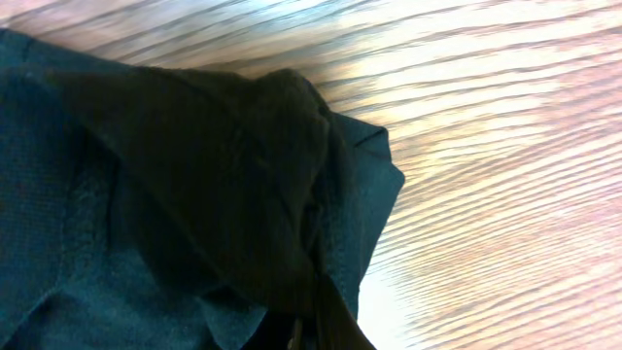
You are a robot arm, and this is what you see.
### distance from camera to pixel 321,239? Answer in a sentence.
Pixel 321,239 sits about 11.8 cm away.

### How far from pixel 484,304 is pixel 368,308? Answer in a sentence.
It comes to 7.0 cm.

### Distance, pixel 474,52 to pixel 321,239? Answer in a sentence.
I'd say 9.6 cm.

